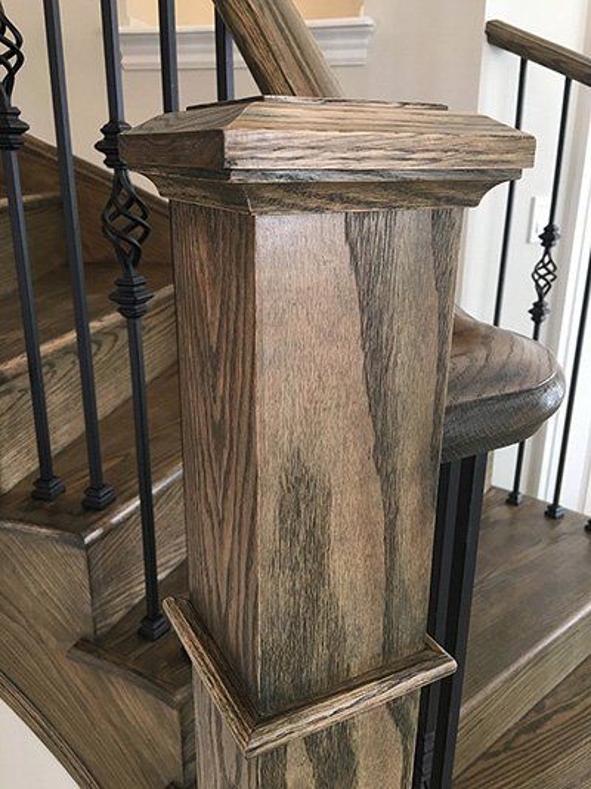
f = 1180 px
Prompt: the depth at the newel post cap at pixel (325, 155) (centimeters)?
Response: Approximately 62.2 cm.

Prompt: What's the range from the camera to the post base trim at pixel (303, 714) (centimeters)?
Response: Its depth is about 71.1 cm.

